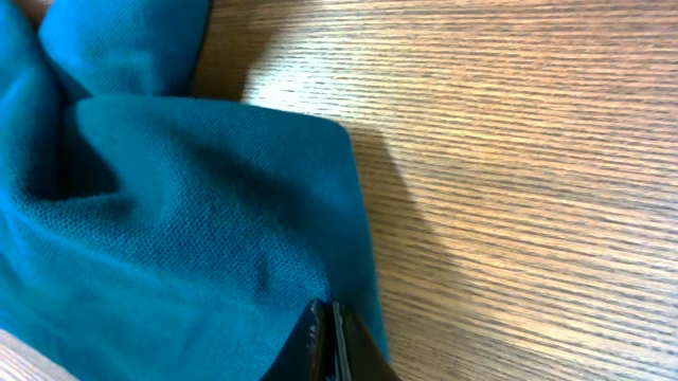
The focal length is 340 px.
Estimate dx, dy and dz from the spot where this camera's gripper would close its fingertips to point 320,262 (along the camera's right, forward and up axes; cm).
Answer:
(-0.5, 1.6, 1.1)

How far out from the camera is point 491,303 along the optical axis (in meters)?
0.12

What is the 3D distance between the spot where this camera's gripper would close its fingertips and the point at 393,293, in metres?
0.04

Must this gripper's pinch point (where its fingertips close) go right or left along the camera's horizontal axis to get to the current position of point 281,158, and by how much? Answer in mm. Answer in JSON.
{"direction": "left", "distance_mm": 19}

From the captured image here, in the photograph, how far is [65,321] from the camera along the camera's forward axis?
17.4cm

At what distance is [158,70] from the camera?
0.15 meters

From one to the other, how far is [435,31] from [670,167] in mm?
80

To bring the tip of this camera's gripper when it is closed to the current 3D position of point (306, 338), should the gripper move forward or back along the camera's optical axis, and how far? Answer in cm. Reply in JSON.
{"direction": "back", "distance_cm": 2.6}

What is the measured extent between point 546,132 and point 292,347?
9.8 centimetres

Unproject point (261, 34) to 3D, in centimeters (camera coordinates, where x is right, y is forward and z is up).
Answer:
(-3.2, 14.6, 6.6)

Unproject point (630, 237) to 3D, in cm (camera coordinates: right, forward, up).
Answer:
(8.7, 10.1, -1.4)

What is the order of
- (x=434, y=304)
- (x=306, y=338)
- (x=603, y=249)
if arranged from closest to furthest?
(x=306, y=338) → (x=603, y=249) → (x=434, y=304)

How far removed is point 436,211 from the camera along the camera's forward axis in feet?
0.40

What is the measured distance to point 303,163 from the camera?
0.12m

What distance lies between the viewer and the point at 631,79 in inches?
3.86

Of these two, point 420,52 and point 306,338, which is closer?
point 306,338

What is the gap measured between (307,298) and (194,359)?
0.08 metres

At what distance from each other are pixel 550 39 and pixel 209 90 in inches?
5.36

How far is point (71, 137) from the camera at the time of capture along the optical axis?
0.15m

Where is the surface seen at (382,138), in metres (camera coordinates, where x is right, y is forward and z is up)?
(0.018, 0.128, 0.019)

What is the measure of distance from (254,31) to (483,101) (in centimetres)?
9.8

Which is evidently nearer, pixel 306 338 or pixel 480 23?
pixel 306 338

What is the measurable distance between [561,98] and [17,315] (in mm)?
274

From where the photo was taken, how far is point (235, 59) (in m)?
0.15

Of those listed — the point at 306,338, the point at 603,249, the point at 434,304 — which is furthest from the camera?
the point at 434,304

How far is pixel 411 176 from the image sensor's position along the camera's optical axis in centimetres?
12.5
